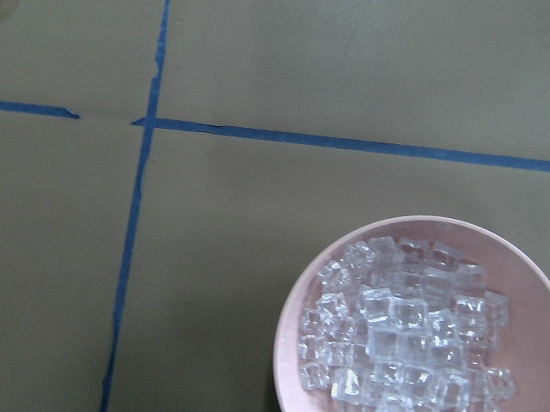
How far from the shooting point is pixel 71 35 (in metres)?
0.41

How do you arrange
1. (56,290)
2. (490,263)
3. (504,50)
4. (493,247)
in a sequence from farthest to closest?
(56,290)
(504,50)
(490,263)
(493,247)

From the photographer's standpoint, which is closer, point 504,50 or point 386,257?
point 386,257

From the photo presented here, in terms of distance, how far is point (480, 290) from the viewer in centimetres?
31.3

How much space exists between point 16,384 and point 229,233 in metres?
0.27

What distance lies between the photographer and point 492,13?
37.4 centimetres

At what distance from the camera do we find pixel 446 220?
0.896 feet

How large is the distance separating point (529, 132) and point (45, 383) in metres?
0.53

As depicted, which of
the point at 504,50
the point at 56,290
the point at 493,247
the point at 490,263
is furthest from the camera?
the point at 56,290

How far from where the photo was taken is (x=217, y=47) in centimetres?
39.6

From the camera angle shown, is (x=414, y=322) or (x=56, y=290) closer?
(x=414, y=322)

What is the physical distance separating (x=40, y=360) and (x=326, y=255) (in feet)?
1.04

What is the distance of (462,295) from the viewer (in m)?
0.31

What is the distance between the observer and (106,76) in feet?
1.33

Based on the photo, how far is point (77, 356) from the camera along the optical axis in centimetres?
39.3

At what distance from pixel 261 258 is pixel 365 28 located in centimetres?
24.4

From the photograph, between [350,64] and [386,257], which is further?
[350,64]

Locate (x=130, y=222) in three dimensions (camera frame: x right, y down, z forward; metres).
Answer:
(-0.145, 0.018, 0.395)

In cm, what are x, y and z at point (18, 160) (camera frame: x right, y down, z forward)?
(-26.6, -4.5, 40.9)

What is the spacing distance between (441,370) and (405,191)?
15.5 centimetres

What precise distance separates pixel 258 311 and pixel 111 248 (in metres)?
0.16

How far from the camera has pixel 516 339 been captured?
0.31m

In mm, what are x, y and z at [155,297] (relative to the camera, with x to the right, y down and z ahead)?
(-118, 91, 389)
